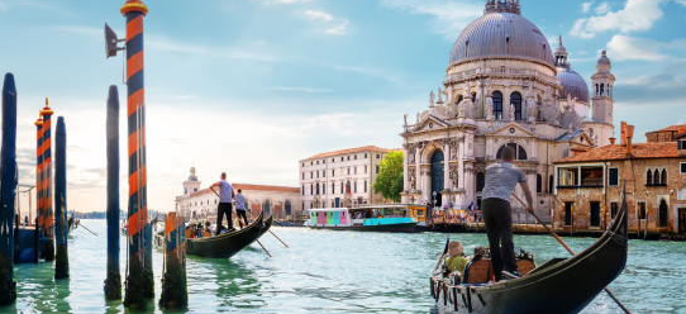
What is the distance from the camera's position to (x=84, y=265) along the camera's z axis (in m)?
14.9

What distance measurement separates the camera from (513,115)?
1828 inches

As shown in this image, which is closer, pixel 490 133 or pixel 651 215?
pixel 651 215

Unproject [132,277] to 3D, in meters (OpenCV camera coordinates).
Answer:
(-2.31, 1.32, 7.62)

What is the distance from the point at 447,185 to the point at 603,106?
23.0 metres

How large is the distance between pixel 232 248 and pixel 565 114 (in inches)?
1611

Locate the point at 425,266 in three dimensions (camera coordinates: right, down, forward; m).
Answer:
(1.76, 2.33, 14.81)

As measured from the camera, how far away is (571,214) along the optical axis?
32.9 m

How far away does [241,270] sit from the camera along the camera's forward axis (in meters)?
13.6

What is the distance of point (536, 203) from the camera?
46.9m

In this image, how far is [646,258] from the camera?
56.5ft

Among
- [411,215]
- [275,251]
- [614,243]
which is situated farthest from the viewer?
[411,215]

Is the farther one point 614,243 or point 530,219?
point 530,219

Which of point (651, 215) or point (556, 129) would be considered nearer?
point (651, 215)

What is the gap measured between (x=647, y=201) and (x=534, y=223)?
9.61 meters

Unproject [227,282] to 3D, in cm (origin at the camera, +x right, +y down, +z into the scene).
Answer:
(-188, 204, 1128)

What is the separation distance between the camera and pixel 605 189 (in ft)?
103

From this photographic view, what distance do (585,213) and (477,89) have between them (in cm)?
1758

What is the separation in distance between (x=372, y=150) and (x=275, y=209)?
17264 millimetres

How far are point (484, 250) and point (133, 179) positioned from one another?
385cm

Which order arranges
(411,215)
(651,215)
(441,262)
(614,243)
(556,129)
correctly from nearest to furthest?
(614,243)
(441,262)
(651,215)
(411,215)
(556,129)

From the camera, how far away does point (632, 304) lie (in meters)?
9.09

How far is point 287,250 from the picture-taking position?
21.0m
